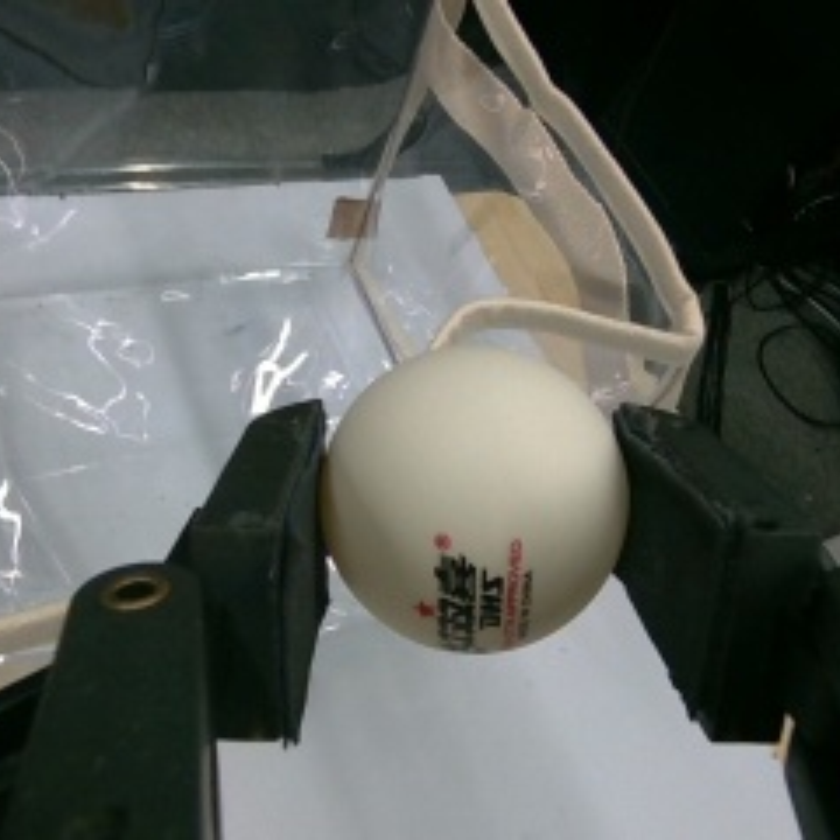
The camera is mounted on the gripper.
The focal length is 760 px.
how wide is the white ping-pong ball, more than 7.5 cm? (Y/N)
N
